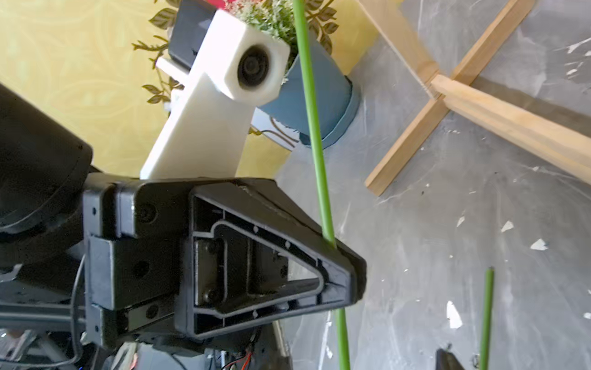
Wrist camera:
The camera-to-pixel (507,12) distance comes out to 0.303m.
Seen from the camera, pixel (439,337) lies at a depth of 0.242m.
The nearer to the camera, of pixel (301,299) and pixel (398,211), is pixel (301,299).
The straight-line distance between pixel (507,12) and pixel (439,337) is 0.321m.
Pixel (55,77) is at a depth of 0.571m.
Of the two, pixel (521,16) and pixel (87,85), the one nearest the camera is pixel (521,16).
